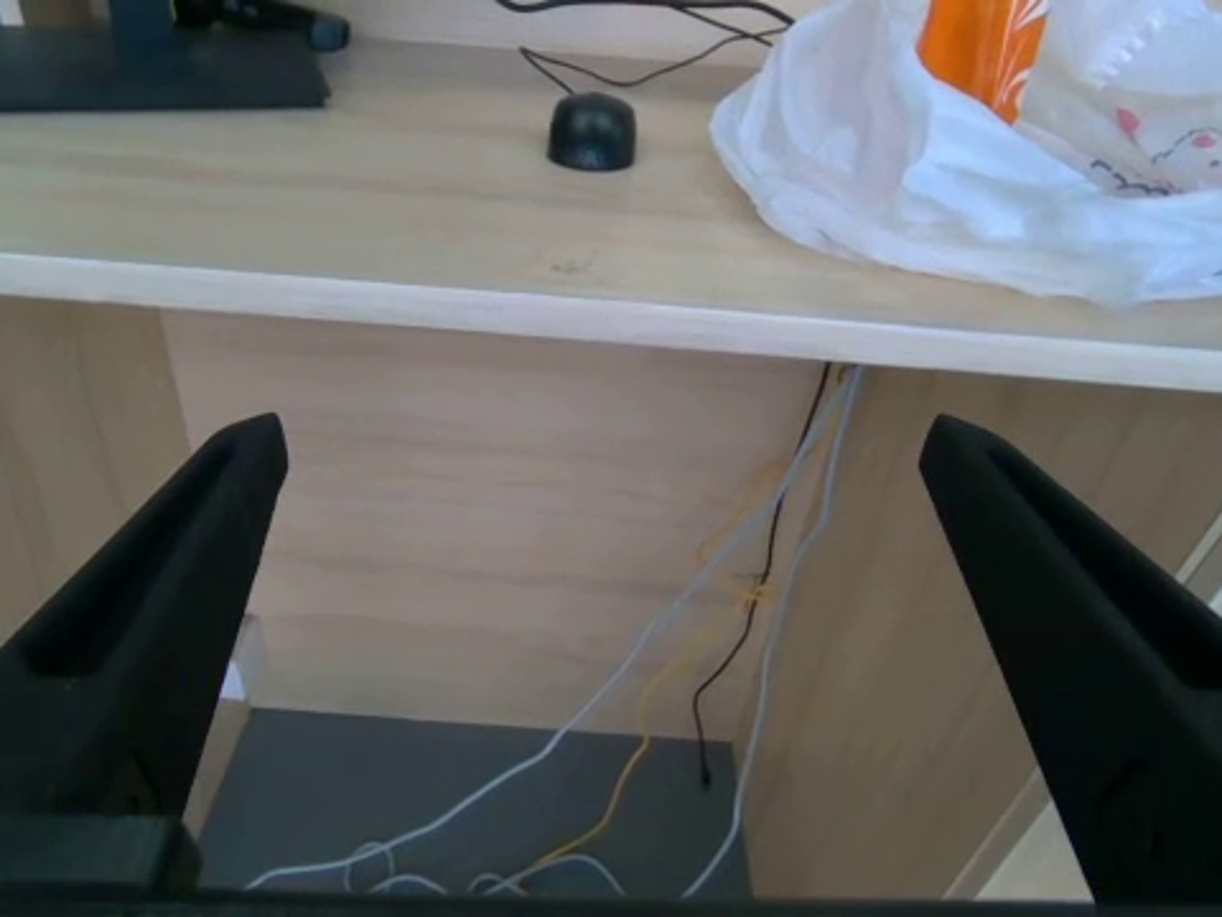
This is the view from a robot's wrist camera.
Input: Quick one: is the mouse under 2 cm wide? True or false?
Output: False.
Input: depth of the bag
Use cm. Number only.
Output: 29.8
Input: Please determine how far apart the mouse near <591, 126> and the bag near <1039, 192> are. Use cm. Number only.
Output: 24.2
